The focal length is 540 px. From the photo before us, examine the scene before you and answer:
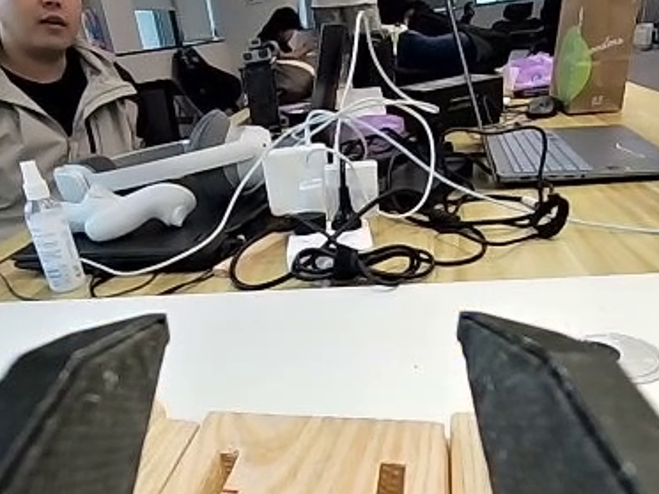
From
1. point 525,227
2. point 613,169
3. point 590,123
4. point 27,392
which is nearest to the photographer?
point 27,392

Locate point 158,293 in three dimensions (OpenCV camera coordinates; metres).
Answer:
(-0.179, 0.048, 0.554)

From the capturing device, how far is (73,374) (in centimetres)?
6.8

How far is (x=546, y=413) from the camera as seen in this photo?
68mm

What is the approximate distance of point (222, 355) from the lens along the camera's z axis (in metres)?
0.414

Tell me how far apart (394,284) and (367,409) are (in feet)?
0.570

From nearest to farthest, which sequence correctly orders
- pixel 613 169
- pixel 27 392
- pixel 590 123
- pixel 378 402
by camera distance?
pixel 27 392 → pixel 378 402 → pixel 613 169 → pixel 590 123

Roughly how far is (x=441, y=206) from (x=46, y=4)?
75.4 centimetres

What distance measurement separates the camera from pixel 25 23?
3.089ft

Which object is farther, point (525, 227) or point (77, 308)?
point (525, 227)

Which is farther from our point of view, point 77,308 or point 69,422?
point 77,308

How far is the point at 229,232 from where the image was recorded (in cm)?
63.6

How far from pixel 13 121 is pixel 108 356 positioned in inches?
42.41

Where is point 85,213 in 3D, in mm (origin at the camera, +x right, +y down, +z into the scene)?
(-293, -40, 644)

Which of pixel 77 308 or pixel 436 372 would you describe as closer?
pixel 436 372

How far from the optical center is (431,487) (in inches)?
9.40

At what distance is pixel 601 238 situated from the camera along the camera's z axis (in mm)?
570

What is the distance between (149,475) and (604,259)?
1.462 feet

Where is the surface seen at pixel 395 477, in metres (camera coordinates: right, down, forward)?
(0.032, 0.109, 0.248)

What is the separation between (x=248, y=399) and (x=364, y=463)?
12.3 cm

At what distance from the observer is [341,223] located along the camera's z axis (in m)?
0.593

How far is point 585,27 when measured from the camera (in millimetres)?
1179

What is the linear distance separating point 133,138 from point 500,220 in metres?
0.816
